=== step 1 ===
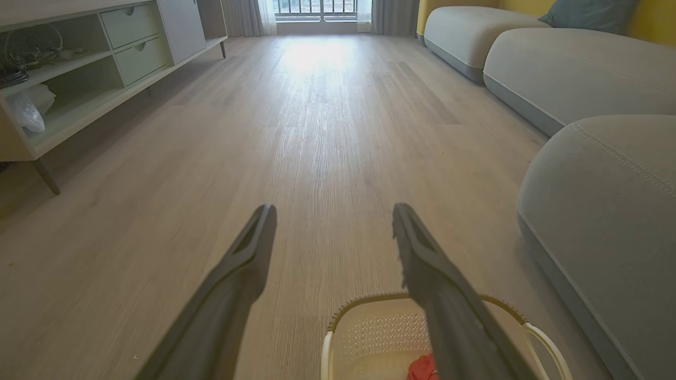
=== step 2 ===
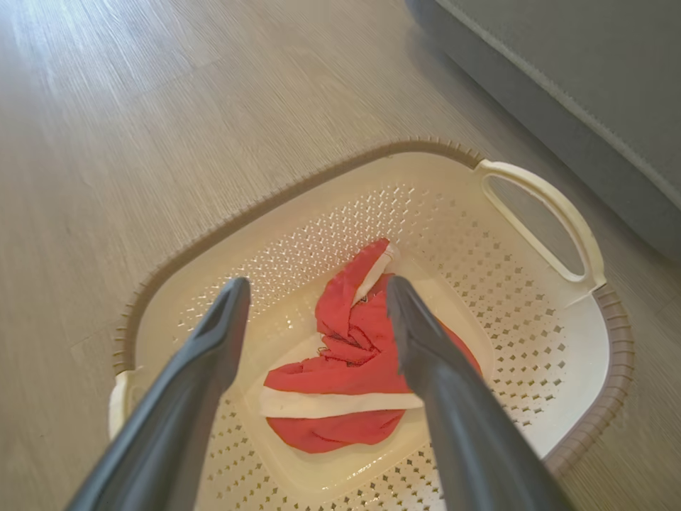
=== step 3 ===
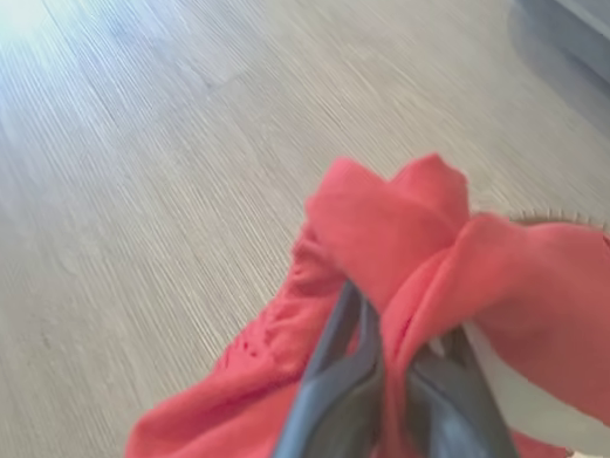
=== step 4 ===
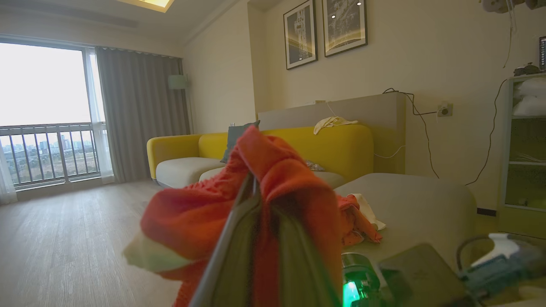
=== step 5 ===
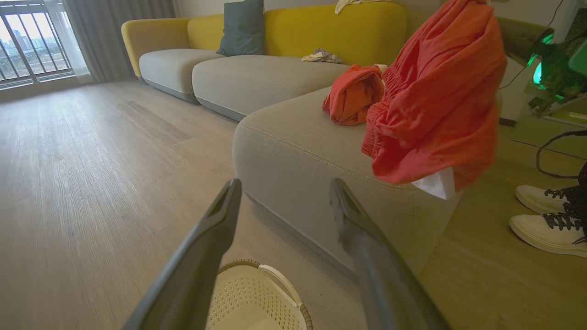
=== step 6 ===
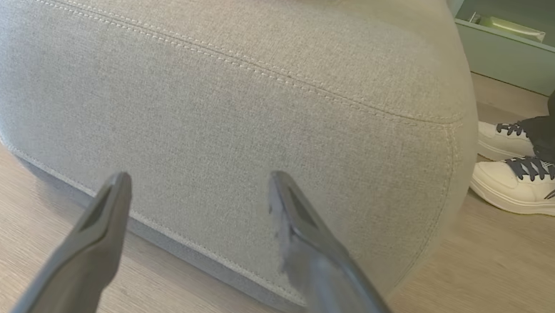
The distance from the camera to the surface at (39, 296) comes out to 6.0 centimetres.
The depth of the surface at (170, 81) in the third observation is 67.5 centimetres.
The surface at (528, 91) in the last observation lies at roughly 151.5 centimetres from the camera.
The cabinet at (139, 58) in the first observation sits 127.2 centimetres from the camera.
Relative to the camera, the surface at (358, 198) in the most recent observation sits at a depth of 30.0 centimetres.
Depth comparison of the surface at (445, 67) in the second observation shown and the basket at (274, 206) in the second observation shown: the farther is the surface at (445, 67) in the second observation shown.
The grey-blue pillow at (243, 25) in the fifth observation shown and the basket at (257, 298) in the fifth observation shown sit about 177.0 centimetres from each other.
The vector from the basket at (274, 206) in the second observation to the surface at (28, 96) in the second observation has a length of 55.7 centimetres.
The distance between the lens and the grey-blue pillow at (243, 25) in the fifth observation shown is 166.2 centimetres.
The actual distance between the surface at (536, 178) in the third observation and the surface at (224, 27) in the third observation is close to 41.0 centimetres.
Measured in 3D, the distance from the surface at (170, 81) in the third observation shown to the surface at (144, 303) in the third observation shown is 26.5 centimetres.
